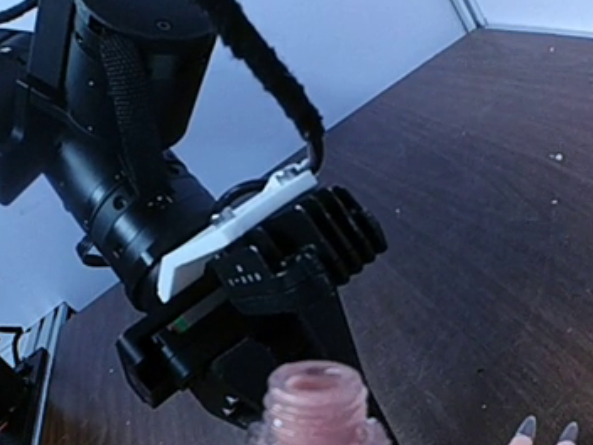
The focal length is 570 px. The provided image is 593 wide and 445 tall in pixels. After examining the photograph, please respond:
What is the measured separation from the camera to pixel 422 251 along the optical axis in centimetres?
41.3

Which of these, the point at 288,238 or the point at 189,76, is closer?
the point at 288,238

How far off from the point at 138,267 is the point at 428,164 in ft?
1.145

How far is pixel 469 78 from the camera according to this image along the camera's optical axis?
616mm

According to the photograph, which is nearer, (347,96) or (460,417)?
(460,417)

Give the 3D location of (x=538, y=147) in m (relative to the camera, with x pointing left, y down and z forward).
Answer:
(-0.195, -0.060, 0.431)

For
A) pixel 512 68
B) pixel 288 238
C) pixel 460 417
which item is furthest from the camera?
pixel 512 68

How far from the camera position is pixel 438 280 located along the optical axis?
378 millimetres

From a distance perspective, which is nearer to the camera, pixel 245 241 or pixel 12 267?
pixel 245 241

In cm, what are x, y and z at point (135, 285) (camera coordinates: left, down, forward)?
(6.6, 2.6, 22.7)

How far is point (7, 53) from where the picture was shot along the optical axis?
0.253 metres

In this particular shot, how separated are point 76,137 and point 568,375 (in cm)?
26.2

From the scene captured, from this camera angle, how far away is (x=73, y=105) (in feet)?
0.705

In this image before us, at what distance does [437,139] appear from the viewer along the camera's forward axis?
54.2 centimetres

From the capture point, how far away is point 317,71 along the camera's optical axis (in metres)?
0.755

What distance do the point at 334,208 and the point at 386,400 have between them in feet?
0.665

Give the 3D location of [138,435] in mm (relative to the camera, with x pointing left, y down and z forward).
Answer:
(125, 169, 423)

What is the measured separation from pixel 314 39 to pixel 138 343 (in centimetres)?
62.2

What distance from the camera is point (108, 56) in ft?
0.619

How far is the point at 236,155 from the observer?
75.2 cm

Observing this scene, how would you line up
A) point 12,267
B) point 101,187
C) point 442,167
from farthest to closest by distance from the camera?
point 12,267, point 442,167, point 101,187

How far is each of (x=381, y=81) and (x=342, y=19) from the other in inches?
4.07

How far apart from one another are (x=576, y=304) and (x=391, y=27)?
57.1 centimetres
